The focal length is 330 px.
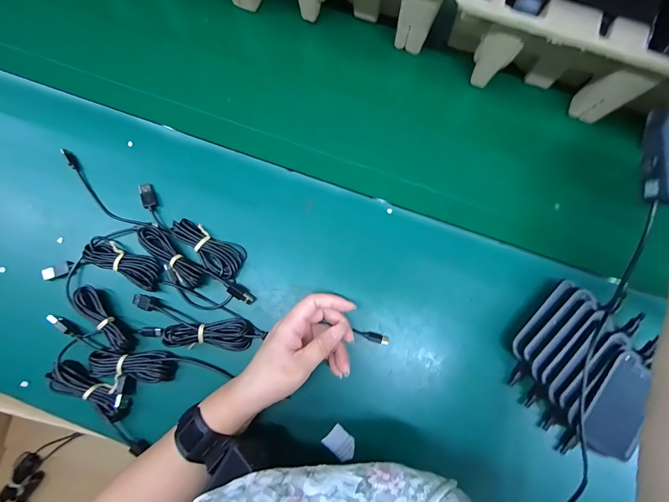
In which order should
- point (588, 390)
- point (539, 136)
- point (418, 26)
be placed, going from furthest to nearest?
point (539, 136)
point (418, 26)
point (588, 390)

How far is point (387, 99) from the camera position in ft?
1.48

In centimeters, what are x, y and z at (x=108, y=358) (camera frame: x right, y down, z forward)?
(-24.4, 11.7, 35.4)

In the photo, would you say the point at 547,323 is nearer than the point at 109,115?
Yes

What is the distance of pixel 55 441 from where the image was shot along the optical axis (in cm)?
60.2

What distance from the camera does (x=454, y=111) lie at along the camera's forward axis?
438 mm

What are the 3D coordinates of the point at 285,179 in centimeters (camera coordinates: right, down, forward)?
(-6.0, -8.7, 40.1)

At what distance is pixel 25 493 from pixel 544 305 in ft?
2.91

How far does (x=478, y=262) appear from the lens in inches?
14.51

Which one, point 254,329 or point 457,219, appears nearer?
point 254,329

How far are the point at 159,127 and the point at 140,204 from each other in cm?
10.3

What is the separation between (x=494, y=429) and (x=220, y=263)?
0.34m

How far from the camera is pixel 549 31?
11.88 inches

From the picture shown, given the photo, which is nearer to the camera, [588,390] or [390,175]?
[588,390]

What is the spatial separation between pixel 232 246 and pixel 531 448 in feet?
1.27

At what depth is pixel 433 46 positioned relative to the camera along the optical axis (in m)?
0.42

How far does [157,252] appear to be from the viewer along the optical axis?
0.37 metres

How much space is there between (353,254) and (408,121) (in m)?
0.21

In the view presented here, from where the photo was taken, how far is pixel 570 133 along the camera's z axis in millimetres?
402

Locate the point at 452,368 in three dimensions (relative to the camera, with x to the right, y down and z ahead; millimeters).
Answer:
(129, 128, 358)

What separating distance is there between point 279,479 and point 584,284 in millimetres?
347

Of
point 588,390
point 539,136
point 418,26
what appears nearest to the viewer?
point 588,390

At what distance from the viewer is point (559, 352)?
33.5 centimetres
